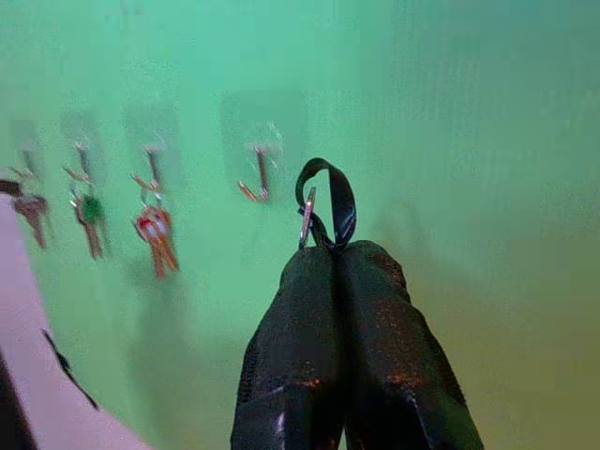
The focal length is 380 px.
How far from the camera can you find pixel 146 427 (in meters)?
0.345

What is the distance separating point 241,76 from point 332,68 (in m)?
0.042

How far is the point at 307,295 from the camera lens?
0.071 m

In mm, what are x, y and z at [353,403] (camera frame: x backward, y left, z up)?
(-61, -9, -29)

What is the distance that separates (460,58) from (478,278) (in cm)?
6.4

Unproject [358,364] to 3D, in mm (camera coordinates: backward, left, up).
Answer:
(-62, -10, -23)

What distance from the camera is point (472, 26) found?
0.099 metres

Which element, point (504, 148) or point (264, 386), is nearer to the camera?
point (264, 386)

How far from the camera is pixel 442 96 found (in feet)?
0.359

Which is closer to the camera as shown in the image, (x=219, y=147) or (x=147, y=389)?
(x=219, y=147)

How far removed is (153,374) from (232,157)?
0.700 ft

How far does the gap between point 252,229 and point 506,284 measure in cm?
10.4

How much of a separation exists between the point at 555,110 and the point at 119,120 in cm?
20.4

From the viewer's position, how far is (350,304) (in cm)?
7.1

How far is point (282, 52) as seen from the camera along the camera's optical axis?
0.137 meters

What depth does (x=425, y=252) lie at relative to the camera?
0.124 meters

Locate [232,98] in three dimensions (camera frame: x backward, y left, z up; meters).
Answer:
(-0.158, 0.028, 0.051)

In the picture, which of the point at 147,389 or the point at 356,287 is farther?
the point at 147,389

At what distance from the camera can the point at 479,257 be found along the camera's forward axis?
0.376 feet

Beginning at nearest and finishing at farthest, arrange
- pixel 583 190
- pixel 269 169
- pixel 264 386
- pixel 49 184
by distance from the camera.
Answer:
pixel 264 386 → pixel 583 190 → pixel 269 169 → pixel 49 184

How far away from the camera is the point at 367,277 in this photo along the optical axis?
3.01 inches

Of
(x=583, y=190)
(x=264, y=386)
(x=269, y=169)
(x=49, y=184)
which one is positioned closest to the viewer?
(x=264, y=386)

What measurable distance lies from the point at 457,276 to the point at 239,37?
11.7 cm
